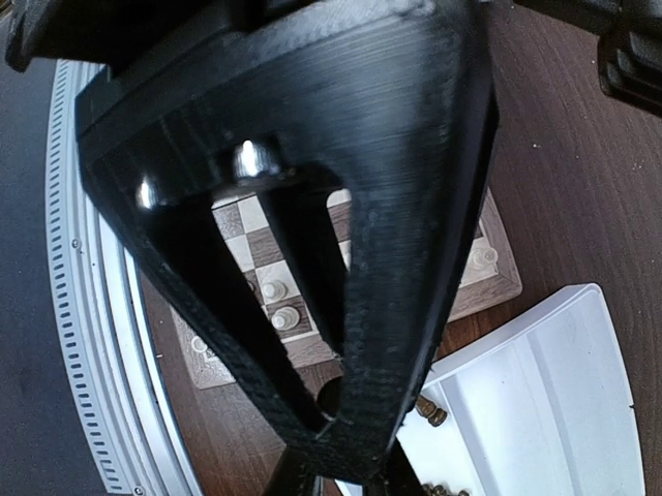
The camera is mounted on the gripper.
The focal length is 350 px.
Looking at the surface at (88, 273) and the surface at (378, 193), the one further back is the surface at (88, 273).
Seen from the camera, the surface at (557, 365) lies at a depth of 268 mm.
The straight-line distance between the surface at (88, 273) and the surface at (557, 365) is 472 mm.
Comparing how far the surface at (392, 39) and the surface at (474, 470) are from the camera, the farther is the surface at (474, 470).
